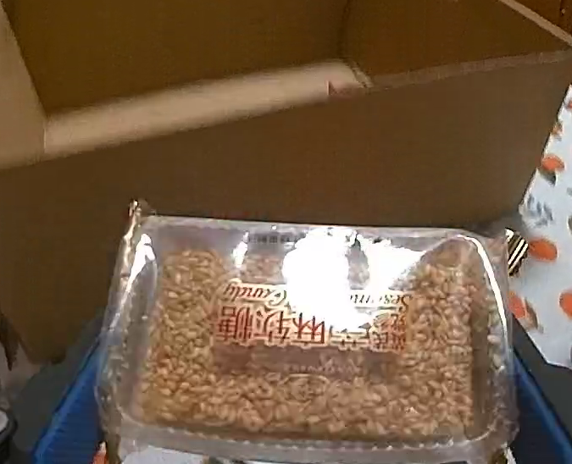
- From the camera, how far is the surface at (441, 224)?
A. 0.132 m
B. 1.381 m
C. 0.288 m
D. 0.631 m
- C
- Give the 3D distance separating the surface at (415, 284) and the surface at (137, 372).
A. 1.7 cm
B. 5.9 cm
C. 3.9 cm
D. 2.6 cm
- B
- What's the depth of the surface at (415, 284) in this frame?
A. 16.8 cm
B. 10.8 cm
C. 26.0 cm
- B
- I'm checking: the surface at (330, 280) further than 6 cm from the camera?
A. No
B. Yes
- B
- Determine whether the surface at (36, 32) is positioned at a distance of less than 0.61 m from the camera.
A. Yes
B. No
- A
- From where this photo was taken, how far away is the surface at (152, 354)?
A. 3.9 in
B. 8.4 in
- A
